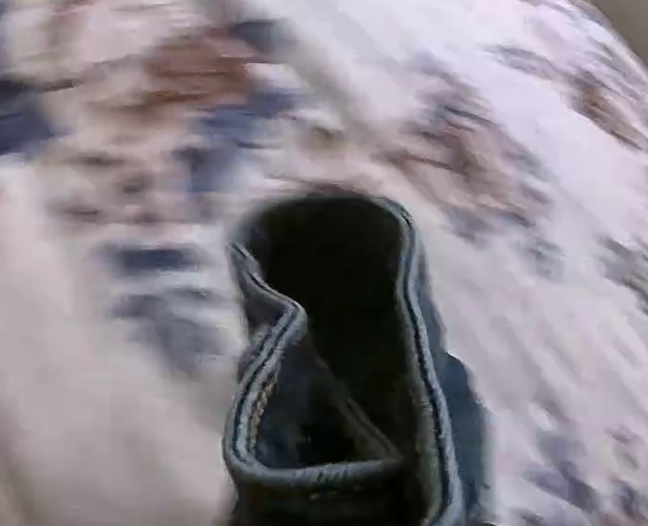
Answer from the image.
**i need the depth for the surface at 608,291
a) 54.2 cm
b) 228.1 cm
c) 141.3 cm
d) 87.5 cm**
a)

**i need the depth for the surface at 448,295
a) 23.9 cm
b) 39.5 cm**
b)

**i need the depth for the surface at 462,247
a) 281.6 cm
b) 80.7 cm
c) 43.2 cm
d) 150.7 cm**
c)

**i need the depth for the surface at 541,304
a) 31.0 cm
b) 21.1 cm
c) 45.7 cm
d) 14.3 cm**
c)

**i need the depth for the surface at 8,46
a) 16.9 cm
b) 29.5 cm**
b)

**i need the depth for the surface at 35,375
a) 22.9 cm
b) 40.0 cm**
a)

